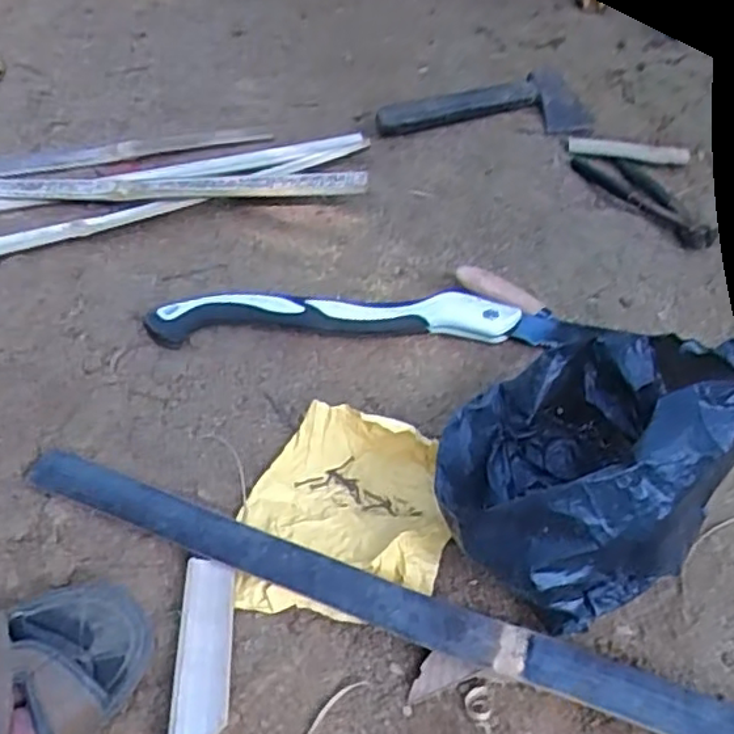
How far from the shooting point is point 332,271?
784 mm

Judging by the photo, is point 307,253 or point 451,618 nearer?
point 451,618

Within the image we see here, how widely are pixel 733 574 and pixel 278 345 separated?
0.407 metres

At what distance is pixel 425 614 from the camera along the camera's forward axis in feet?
1.562

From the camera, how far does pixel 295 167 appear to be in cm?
88.8

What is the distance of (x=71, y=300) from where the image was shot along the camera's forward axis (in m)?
0.746

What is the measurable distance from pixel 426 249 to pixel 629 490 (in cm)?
44.0

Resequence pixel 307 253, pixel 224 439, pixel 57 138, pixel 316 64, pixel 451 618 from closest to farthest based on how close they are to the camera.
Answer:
pixel 451 618
pixel 224 439
pixel 307 253
pixel 57 138
pixel 316 64

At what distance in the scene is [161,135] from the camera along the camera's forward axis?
94.1 centimetres

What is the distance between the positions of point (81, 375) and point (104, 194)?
0.905ft

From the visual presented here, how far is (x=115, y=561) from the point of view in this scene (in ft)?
1.747

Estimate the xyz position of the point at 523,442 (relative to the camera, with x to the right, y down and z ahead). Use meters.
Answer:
(0.113, 0.054, 0.546)

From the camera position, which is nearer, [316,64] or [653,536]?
[653,536]

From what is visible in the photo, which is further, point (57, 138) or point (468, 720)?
point (57, 138)

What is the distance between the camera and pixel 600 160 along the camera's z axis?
0.929 meters

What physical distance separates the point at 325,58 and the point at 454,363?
667 mm

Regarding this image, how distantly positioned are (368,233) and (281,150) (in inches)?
7.14

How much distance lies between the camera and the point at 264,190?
839 mm

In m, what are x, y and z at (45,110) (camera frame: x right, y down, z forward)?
(-0.443, -0.353, 1.043)

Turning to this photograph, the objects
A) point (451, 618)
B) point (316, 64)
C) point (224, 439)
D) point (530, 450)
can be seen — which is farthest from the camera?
point (316, 64)

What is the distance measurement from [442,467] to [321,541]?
0.102 m

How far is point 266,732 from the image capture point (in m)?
0.447

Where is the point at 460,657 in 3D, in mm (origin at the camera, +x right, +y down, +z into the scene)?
(57, 177, 461)
